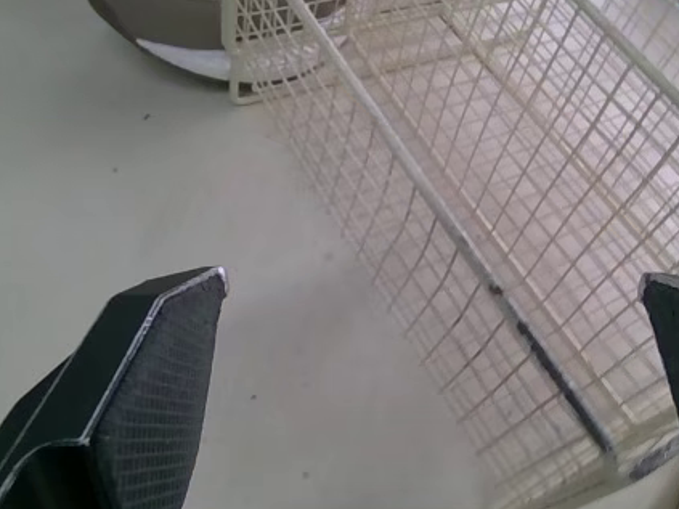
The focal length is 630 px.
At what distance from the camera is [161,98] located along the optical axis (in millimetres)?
329

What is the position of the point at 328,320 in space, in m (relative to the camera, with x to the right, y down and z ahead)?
(-0.004, 0.028, 0.269)

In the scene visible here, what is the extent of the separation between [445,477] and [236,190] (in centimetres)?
16.1

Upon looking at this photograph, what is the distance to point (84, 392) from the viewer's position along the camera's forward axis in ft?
0.21

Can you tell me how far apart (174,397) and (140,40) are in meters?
0.28

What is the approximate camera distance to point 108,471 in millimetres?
63

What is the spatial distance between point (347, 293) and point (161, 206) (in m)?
0.09

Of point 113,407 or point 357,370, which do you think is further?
point 357,370

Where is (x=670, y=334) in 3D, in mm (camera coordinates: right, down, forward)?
(50, 12, 90)

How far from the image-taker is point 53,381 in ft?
0.22

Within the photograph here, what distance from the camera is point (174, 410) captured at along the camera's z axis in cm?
8.0

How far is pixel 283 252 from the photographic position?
0.29 meters

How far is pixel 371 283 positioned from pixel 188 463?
19.9 centimetres

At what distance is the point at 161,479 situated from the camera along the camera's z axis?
0.244 ft

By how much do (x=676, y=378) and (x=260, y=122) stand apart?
270 mm

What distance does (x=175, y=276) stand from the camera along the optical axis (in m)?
0.09

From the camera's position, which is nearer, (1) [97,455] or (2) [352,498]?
(1) [97,455]

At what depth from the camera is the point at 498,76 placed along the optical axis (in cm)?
36.8

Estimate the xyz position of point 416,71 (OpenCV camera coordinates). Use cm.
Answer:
(4.5, -10.7, 36.6)

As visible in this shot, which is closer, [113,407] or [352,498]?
[113,407]
